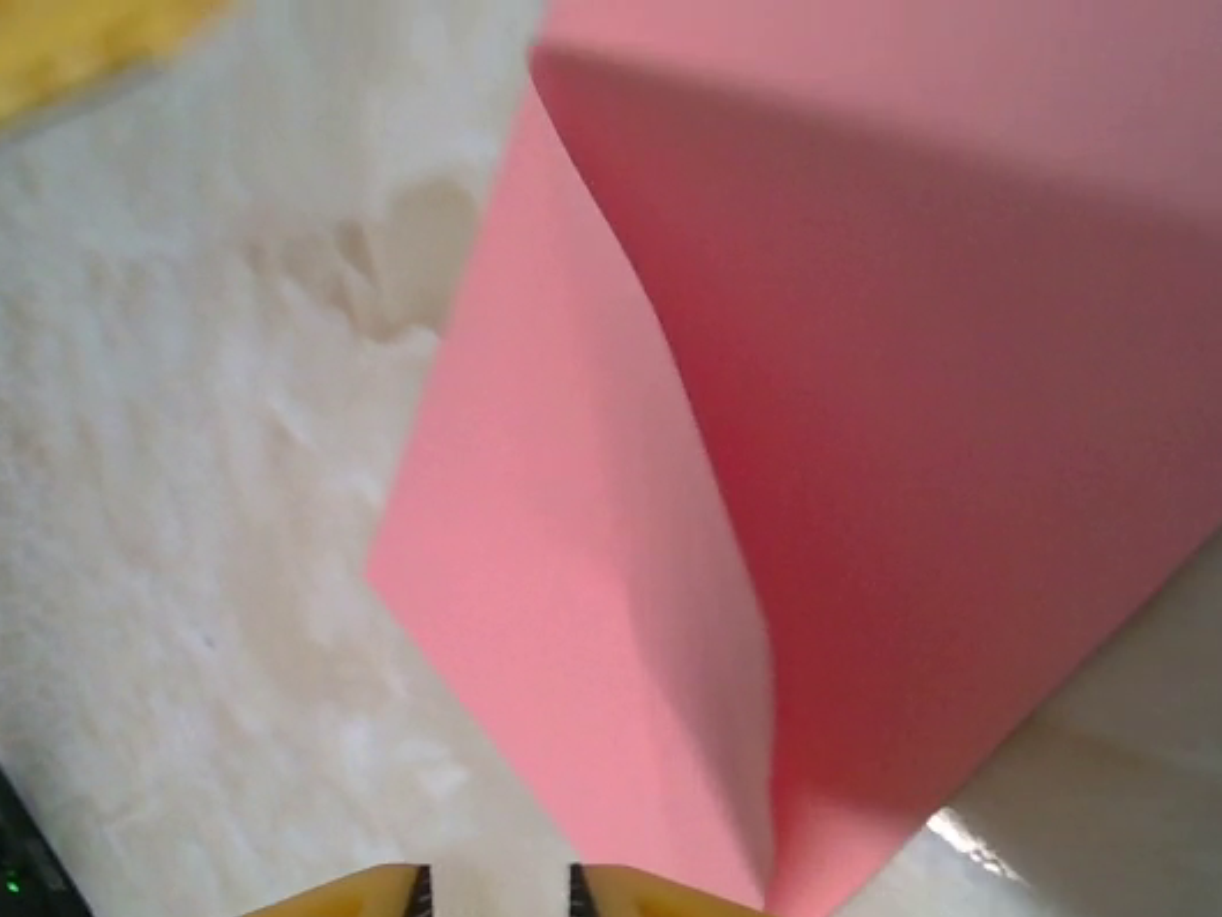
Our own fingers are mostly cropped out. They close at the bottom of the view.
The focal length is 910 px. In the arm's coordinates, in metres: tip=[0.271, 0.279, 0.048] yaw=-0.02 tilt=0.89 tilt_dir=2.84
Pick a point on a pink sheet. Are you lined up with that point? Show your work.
Pink sheet: pixel (925, 243)
Spot straight below the gripper: (736, 786)
Gap right in the image ≈ 0.018 m
Gap up in the image ≈ 0.066 m
Image right, in the arm's axes = (cos(yaw), sin(yaw)) = (cos(-0.02), sin(-0.02)) = (1.000, -0.020)
Image up, in the arm's axes = (-sin(yaw), cos(yaw)) = (0.020, 1.000)
Move = gap right * image right + gap up * image up = 0.018 * (1.000, -0.020) + 0.066 * (0.020, 1.000) = (0.019, 0.066) m
Goal = tip + move = (0.271, 0.279) + (0.019, 0.066) = (0.290, 0.345) m
Length of the move = sqrt(0.019^2 + 0.066^2) = 0.069 m
Lined up (within 0.02 m)? 0.069 >= 0.02, so no
